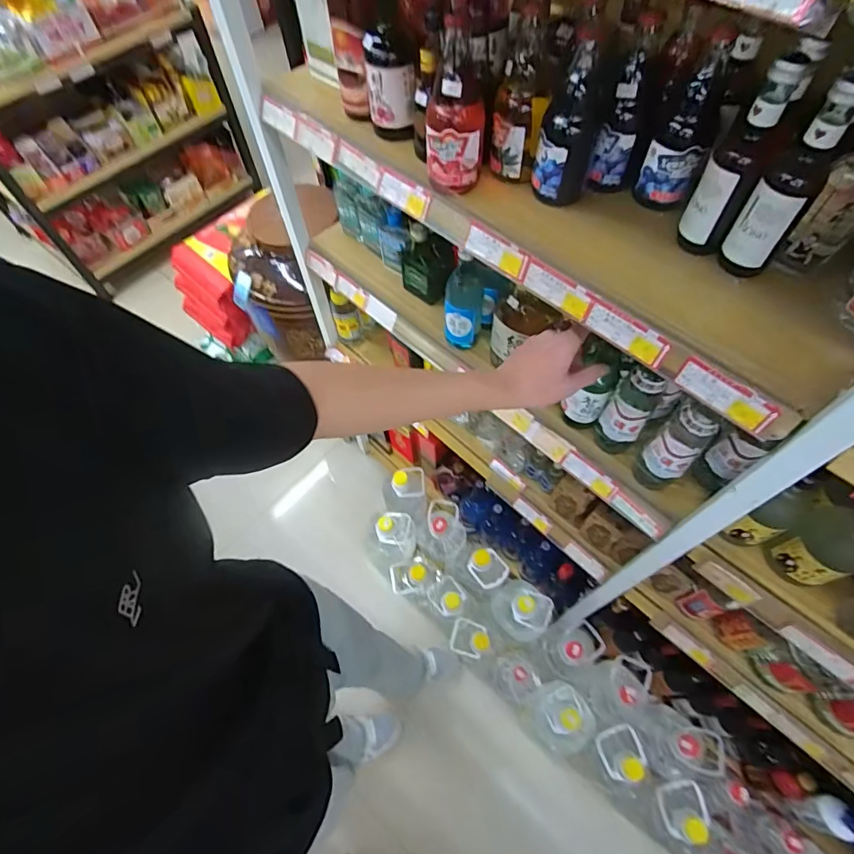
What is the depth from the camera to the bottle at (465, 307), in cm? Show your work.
Edge pixels: (467, 253), (460, 349)
Actual size parallel to the image plane ~ 16.3 cm
Apparent size = sqrt((467 - 460)**2 + (349 - 253)**2) = 96 px
Focal length ~ 480 px
Distance = focal length * actual size / apparent size = 480 * 16.3 / 96 = 81.5 cm
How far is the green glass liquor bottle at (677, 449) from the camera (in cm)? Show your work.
Edge pixels: (708, 410), (641, 484)
Actual size parallel to the image plane ~ 13.7 cm
Apparent size = sqrt((708 - 641)**2 + (484 - 410)**2) = 100 px
Distance = focal length * actual size / apparent size = 480 * 13.7 / 100 = 65.8 cm
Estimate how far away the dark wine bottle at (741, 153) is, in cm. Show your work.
Edge pixels: (792, 52), (691, 253)
Actual size parallel to the image plane ~ 22.6 cm
Apparent size = sqrt((792 - 691)**2 + (253 - 52)**2) = 225 px
Distance = focal length * actual size / apparent size = 480 * 22.6 / 225 = 48.2 cm
